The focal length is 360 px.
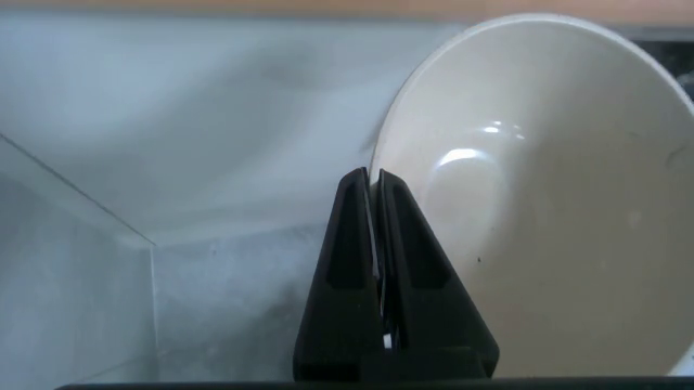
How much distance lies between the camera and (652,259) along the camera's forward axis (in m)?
0.141

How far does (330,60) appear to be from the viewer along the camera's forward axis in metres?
0.225

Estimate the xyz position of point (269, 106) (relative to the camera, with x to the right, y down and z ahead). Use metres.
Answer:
(-0.056, -0.068, 0.259)

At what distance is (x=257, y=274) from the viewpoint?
873mm

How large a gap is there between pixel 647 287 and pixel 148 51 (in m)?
0.253

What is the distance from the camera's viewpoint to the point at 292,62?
21.8 cm

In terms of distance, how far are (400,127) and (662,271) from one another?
0.387 feet

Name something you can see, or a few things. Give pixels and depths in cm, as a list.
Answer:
- cream bowl [541, 195]: 17.2 cm

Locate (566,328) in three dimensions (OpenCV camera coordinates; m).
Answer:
(0.094, 0.055, 0.148)

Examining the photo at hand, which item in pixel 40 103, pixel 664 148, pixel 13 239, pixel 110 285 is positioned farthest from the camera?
pixel 110 285

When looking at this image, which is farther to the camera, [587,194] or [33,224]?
[33,224]

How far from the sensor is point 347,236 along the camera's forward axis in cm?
8.6

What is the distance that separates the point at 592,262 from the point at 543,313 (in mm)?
32

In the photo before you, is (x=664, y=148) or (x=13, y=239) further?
(x=13, y=239)

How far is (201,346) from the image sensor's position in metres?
0.798

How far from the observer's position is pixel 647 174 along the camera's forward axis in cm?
14.7

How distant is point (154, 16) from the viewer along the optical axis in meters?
0.162

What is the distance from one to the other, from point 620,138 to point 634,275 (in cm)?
5.9
